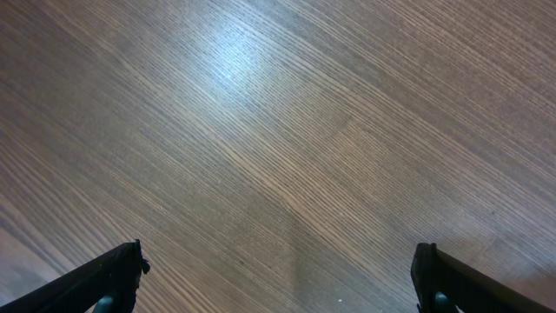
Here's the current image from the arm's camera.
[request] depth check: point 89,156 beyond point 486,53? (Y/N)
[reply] Y
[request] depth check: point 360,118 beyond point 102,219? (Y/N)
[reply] N
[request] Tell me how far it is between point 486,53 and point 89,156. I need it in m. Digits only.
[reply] 0.377
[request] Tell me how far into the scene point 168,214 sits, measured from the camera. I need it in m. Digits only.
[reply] 0.277
